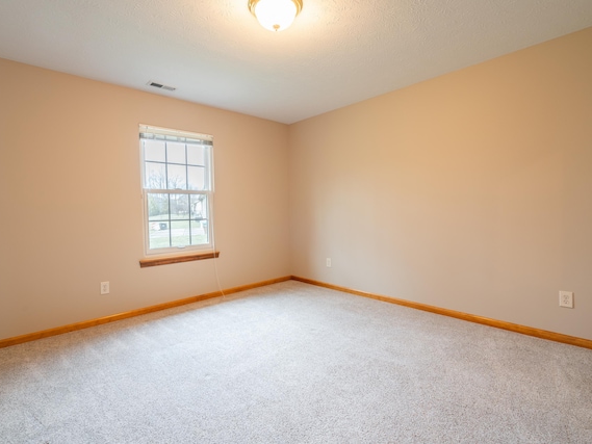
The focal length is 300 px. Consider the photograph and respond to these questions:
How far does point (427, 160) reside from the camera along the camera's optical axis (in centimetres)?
319

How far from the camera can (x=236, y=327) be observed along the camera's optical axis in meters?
2.80

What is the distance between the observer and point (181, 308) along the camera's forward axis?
3.34m

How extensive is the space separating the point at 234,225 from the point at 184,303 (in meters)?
1.15

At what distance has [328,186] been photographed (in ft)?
13.5

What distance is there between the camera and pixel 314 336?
260cm

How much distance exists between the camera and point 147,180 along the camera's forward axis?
3.21 metres

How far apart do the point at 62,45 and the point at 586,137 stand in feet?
13.1

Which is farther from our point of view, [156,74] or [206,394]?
[156,74]

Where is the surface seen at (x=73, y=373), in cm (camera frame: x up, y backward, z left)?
(-102, -196, 150)

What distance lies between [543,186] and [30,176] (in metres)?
4.28

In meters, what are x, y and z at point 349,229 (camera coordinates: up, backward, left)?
(-0.09, -3.89, -0.67)

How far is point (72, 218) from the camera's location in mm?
2707

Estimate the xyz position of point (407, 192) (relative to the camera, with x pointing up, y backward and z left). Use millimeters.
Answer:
(318, -3350, -1211)

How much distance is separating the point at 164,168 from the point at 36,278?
157cm

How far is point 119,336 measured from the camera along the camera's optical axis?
2574 mm

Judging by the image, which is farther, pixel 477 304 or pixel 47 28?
pixel 477 304

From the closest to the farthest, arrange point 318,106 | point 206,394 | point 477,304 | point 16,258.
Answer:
point 206,394 → point 16,258 → point 477,304 → point 318,106

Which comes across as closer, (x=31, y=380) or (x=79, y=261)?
(x=31, y=380)

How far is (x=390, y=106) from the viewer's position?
3424 millimetres

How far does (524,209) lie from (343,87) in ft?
6.67

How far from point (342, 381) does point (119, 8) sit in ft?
9.01

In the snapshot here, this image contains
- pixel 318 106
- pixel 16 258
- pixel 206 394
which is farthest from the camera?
pixel 318 106
